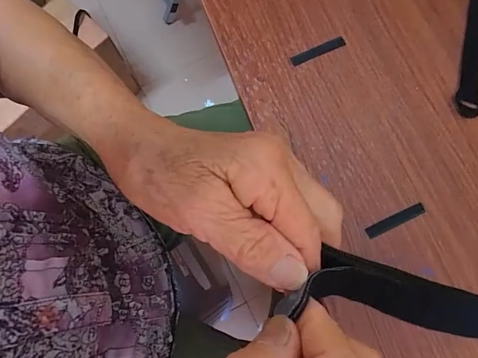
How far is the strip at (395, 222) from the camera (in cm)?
28.7
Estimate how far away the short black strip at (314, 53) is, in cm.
31.5
